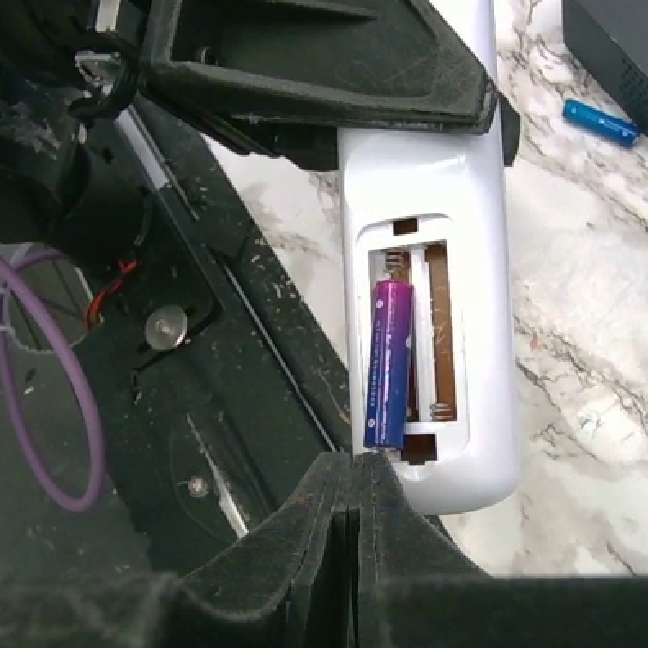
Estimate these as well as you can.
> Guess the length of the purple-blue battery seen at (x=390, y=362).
4.2 cm.
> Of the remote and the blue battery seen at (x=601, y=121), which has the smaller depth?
The remote.
